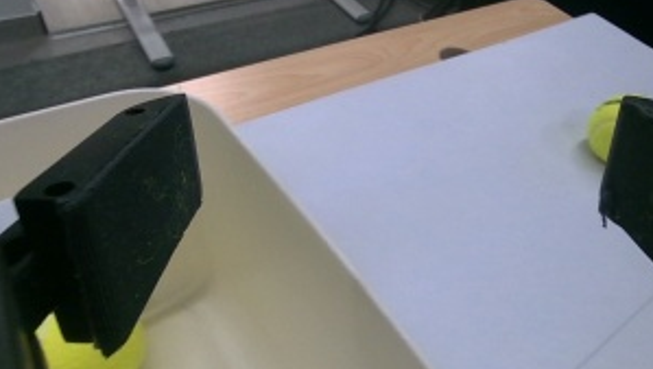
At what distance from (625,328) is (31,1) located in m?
1.788

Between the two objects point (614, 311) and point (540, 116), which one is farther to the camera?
point (540, 116)

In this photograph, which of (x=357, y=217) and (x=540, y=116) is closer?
(x=357, y=217)

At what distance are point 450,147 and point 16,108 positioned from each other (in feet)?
4.484

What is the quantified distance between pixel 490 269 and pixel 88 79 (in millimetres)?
1463

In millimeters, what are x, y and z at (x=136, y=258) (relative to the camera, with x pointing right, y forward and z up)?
(-30, 80, -12)

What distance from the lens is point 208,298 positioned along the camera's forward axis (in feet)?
0.973

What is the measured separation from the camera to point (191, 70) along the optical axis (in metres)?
1.552

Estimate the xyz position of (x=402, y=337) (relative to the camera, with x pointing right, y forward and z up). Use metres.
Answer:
(0.023, 0.141, -0.045)

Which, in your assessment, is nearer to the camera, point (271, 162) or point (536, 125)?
point (271, 162)

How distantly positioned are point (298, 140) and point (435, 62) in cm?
23.7

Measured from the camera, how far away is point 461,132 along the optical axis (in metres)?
0.430

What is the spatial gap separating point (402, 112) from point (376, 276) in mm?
181

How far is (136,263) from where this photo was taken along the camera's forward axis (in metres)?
0.080

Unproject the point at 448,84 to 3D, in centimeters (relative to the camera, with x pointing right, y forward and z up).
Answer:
(12.8, 48.0, 10.5)

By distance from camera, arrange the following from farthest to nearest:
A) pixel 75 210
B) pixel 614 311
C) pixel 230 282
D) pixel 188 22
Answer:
pixel 188 22 → pixel 614 311 → pixel 230 282 → pixel 75 210

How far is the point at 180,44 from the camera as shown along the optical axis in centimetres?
164.8

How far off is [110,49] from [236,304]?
1554 millimetres

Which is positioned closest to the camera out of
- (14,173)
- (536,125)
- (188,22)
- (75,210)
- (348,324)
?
(75,210)

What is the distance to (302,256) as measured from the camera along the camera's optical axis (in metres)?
0.183

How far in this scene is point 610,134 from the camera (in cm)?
39.0

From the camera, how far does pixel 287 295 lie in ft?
0.699

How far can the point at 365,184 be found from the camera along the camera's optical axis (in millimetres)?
375
